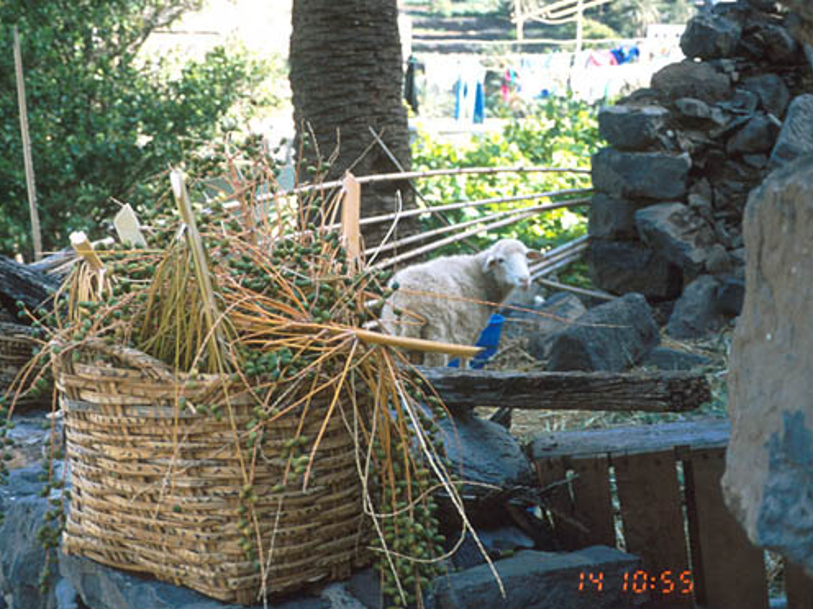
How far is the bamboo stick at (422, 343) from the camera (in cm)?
185.8
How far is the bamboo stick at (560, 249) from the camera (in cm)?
682.8
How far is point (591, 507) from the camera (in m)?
2.57
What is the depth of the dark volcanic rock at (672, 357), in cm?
498.0
